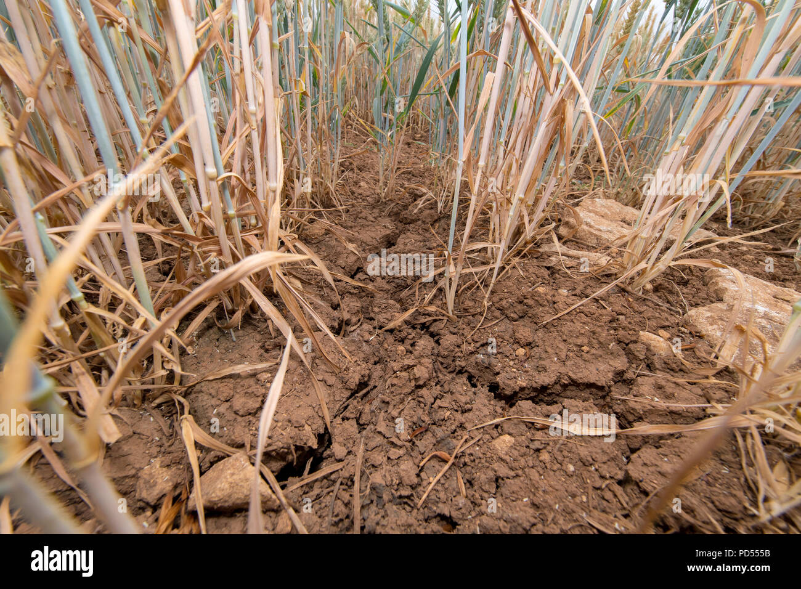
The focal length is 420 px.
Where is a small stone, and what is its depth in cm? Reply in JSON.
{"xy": [231, 487], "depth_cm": 20.0}
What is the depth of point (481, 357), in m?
0.285
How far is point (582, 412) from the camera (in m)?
0.248
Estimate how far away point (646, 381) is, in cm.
25.7
